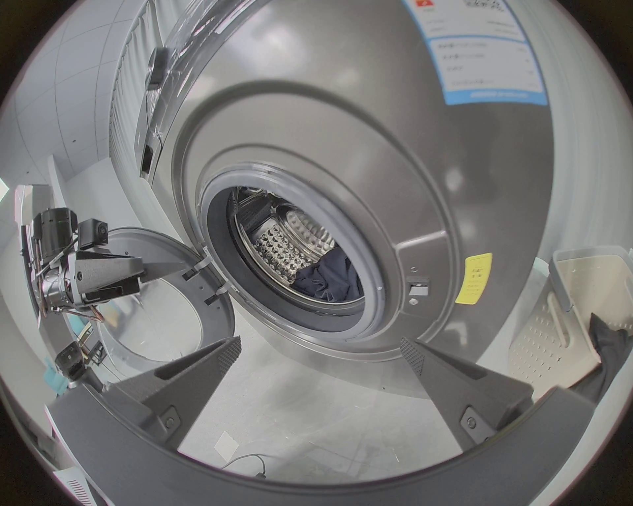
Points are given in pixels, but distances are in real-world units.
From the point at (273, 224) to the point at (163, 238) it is 345mm.
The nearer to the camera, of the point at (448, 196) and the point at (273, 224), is the point at (448, 196).
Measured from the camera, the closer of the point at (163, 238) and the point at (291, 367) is the point at (163, 238).
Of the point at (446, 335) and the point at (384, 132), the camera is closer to the point at (384, 132).
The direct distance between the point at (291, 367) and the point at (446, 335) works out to 601mm.
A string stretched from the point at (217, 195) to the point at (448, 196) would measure 246mm.
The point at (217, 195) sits 201mm from the camera.
